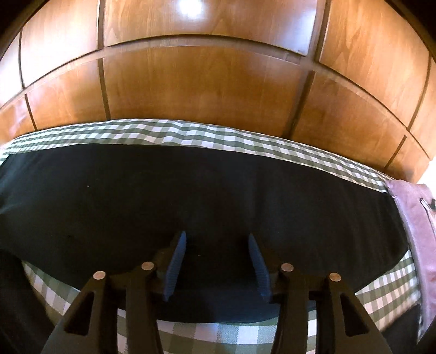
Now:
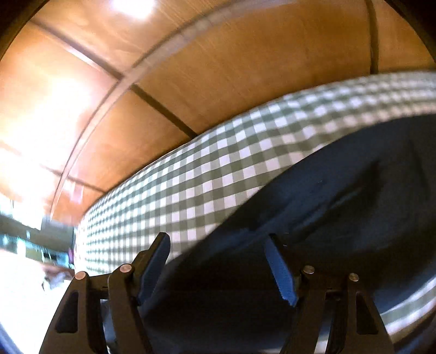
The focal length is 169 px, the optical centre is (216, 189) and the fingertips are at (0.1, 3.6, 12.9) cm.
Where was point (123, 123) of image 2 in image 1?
[79, 81]
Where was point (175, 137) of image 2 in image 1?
[99, 114]
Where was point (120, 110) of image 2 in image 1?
[84, 70]
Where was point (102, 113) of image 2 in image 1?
[76, 64]
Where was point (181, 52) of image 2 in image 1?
[137, 53]
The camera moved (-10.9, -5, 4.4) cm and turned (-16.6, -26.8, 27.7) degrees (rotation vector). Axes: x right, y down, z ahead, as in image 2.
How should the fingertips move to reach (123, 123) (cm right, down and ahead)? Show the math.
In image 1: (79, 81)
Lens distortion: too large to triangulate
Estimated depth ≈ 23.7 cm
Right of the camera ≈ -15.9 cm
Down from the camera ≈ -11.2 cm
From the fingertips = (right, down, depth) - fingertips = (-15.9, -11.2, 23.7) - (0.1, 3.6, 12.9) = (-16.0, -14.8, 10.8) cm
Between the fingers? no
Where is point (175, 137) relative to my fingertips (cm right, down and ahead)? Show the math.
In image 1: (99, 114)
Lens distortion: too large to triangulate
Estimated depth ≈ 28.5 cm
Right of the camera ≈ -7.5 cm
Down from the camera ≈ -9.4 cm
From the fingertips = (right, down, depth) - fingertips = (-7.5, -9.4, 28.5) - (0.1, 3.6, 12.9) = (-7.6, -13.0, 15.6) cm
Between the fingers? no
